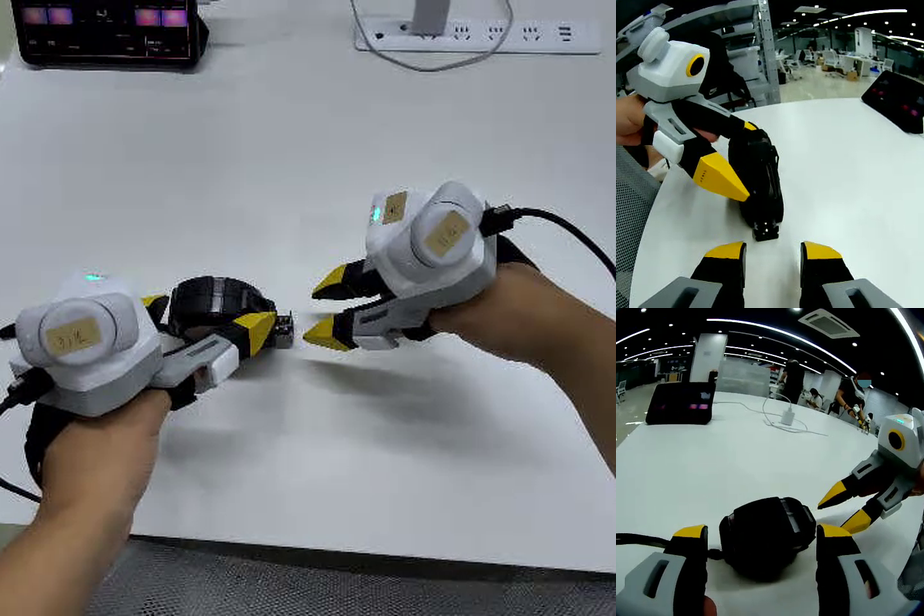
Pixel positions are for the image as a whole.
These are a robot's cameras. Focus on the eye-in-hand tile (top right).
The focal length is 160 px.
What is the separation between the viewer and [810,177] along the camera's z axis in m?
0.222

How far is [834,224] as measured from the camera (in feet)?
0.522

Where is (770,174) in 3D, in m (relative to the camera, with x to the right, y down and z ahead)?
(0.001, 0.020, 0.154)

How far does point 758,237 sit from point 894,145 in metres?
0.295

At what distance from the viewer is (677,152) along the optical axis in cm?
11.8

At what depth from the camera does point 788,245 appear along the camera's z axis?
0.489ft

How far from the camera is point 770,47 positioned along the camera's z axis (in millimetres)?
730

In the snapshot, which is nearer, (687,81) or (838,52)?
(687,81)

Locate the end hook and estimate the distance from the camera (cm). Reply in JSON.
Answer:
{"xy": [765, 231], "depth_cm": 15.2}

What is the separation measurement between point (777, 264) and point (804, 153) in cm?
18.0

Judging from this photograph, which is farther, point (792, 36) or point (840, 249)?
point (792, 36)

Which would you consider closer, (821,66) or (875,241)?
(875,241)

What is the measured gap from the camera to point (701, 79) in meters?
0.165

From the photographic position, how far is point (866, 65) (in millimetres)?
3160

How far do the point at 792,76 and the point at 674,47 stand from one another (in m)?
4.104

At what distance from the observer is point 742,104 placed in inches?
35.38

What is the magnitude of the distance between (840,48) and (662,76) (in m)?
6.159

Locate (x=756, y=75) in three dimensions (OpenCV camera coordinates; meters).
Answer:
(-0.098, -0.552, 1.047)
